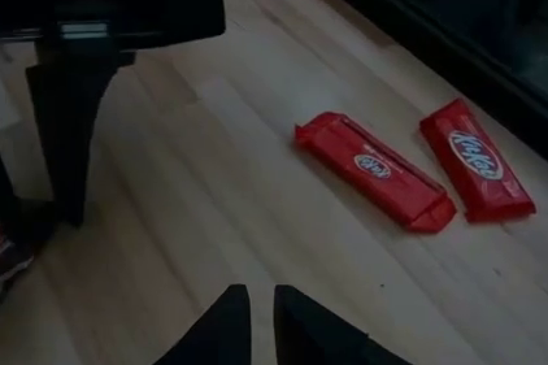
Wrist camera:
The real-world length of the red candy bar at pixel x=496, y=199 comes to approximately 7.2 cm.
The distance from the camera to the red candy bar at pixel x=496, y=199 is 21.5 cm.
